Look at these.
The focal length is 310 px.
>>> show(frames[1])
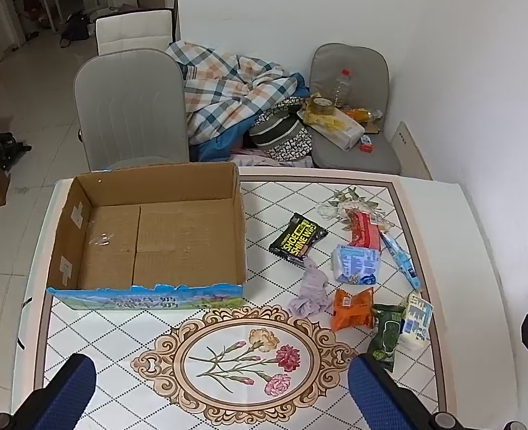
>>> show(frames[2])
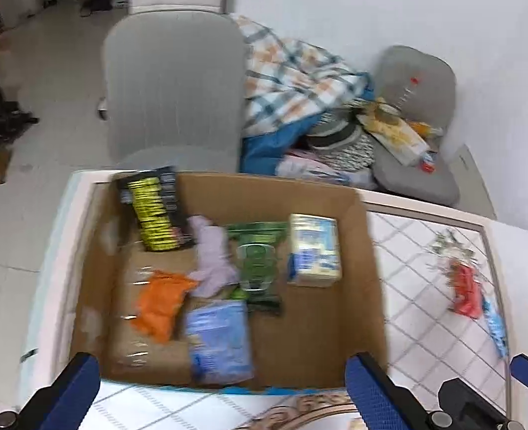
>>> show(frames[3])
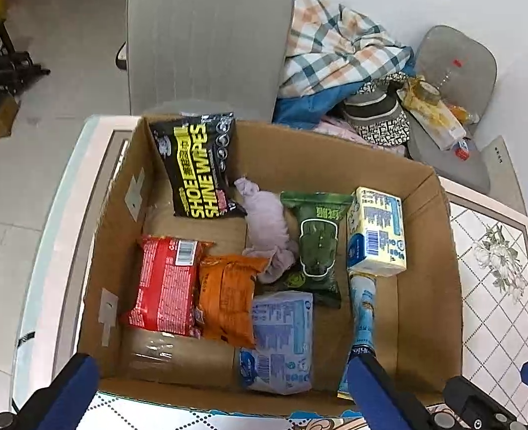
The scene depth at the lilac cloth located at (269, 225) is 12.5 in.
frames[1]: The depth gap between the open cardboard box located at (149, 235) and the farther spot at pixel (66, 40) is 85.6 in.
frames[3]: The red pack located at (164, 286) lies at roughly 10.5 in from the camera.
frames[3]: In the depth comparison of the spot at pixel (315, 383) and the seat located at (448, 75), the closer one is the spot at pixel (315, 383).
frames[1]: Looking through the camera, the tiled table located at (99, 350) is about 17.5 in away.
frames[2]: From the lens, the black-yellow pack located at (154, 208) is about 14.5 in away.
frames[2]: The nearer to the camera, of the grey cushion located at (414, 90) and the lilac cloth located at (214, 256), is the lilac cloth.
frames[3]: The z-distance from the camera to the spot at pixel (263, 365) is 10.2 in.
